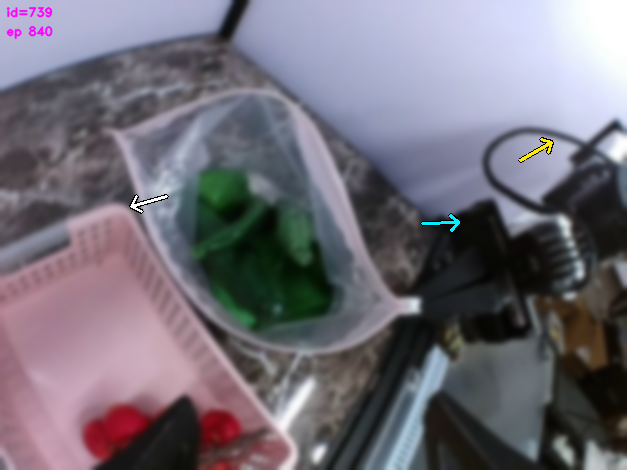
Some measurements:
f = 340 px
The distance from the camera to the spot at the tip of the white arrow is three hundred eighty-six millimetres.
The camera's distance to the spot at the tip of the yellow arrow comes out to five hundred thirty-two millimetres.
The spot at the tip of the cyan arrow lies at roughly two hundred twenty-four millimetres from the camera.
